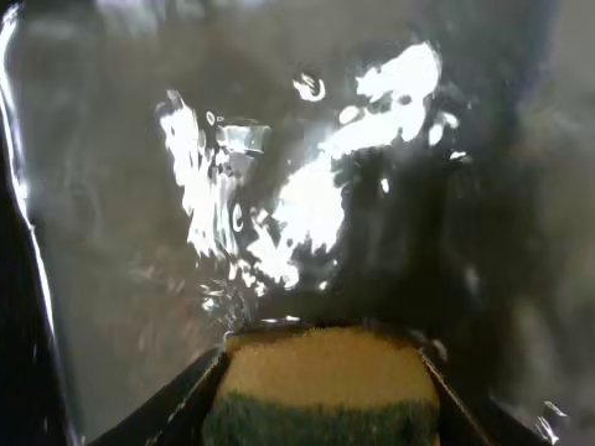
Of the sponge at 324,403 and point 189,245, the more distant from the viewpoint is point 189,245.
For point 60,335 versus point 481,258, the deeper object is point 60,335.
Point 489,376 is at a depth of 3.6 inches.
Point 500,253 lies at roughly 3.5 inches from the camera.
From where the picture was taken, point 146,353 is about 4.3 inches away.
